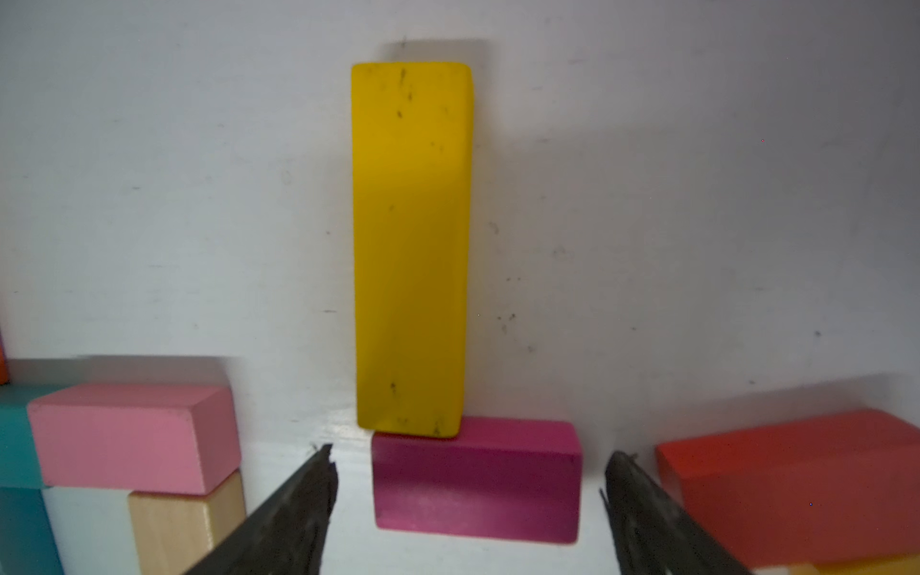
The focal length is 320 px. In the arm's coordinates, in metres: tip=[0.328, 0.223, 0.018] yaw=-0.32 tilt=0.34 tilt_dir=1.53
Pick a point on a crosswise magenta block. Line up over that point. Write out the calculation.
Crosswise magenta block: at (476, 497)
Going straight down, the gripper lands at: (476, 473)
Error right in the image: about -0.001 m
Error up in the image: about -0.007 m
Image right, in the arm's axes = (cos(yaw), sin(yaw)) = (cos(-0.32), sin(-0.32)) = (0.949, -0.315)
Image up, in the arm's axes = (-sin(yaw), cos(yaw)) = (0.315, 0.949)
Move = error right * image right + error up * image up = -0.001 * (0.949, -0.315) + (-0.007) * (0.315, 0.949) = (-0.003, -0.006) m
Target = tip + move = (0.328, 0.223) + (-0.003, -0.006) = (0.325, 0.217) m
Distance to move = sqrt((-0.003)^2 + (-0.006)^2) = 0.007 m
Lined up to begin with (within 0.02 m)? 0.007 < 0.02, so yes
